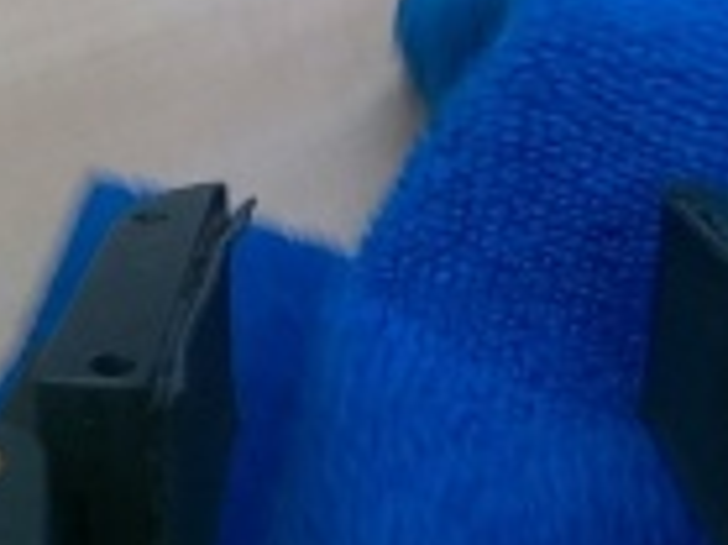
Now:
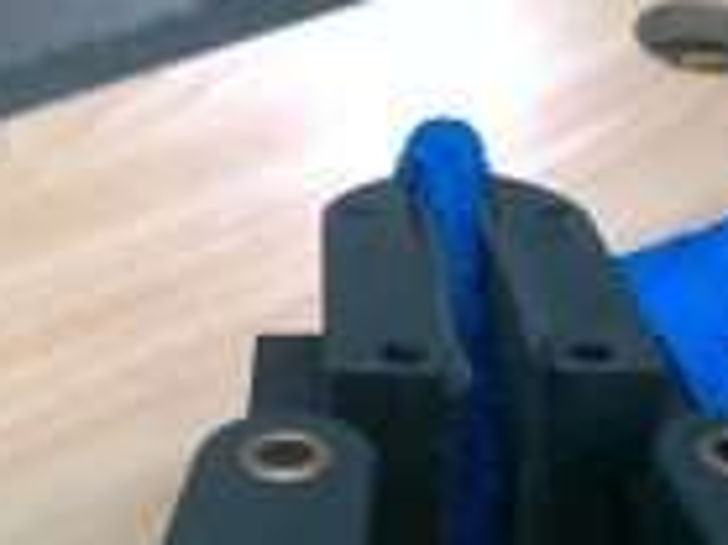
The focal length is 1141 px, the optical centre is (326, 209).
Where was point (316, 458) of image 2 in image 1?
on the gripper
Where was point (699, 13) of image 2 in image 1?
out of view
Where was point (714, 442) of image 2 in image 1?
on the gripper
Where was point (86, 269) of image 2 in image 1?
out of view
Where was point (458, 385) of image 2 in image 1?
on the gripper
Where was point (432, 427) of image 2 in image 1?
on the gripper
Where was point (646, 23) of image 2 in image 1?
out of view
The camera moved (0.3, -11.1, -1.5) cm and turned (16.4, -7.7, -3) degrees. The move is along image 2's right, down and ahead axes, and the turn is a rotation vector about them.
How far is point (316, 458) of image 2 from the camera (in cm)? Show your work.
Same point in image 1: it moves with the camera, so can't triangulate
Depth by eye ≈ 6.9 cm
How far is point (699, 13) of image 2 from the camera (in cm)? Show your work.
Same point in image 1: out of view, so can't triangulate
Depth by eye ≈ 42.1 cm
